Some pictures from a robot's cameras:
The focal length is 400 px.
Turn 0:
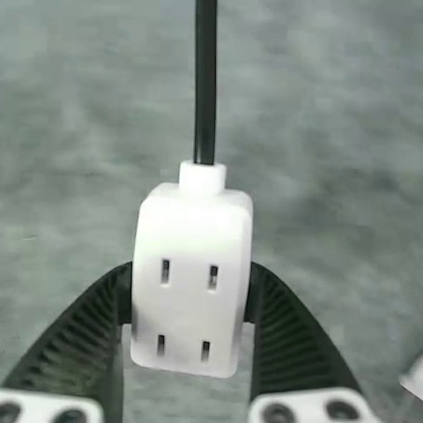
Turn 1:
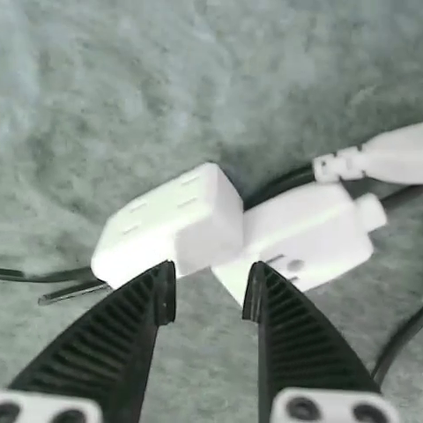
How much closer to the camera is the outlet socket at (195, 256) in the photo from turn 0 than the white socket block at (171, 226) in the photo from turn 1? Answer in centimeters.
2.7 centimetres
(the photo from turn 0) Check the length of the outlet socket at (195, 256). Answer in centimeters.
~5.8 centimetres
